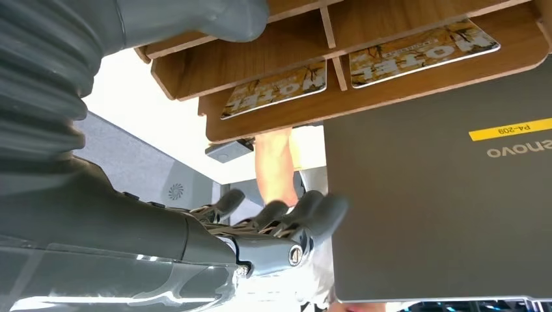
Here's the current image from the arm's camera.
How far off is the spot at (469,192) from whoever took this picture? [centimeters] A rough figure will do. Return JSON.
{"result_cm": 24}
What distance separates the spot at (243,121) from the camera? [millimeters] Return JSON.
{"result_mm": 186}
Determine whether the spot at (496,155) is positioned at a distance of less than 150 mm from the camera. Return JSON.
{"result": false}
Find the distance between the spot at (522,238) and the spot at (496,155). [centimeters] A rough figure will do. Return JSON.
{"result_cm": 8}
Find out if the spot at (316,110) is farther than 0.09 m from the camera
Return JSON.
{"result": true}
